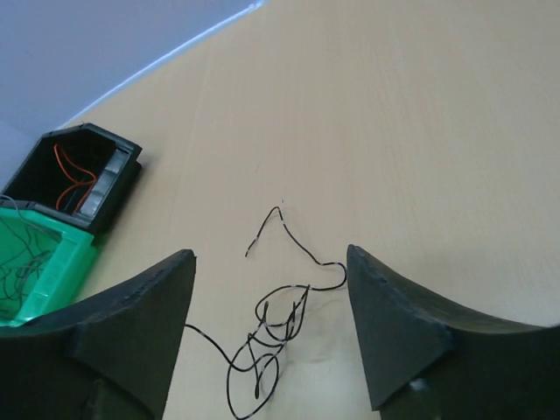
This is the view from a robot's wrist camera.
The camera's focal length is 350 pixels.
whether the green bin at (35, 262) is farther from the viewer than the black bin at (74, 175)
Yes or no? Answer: No.
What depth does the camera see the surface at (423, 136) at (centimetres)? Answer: 25.8cm.
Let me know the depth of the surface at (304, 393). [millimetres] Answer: 211mm.
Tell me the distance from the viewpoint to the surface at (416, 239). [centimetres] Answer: 22.3cm.
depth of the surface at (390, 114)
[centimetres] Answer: 28.5cm.
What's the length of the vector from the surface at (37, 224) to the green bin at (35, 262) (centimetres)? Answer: 10.4cm.
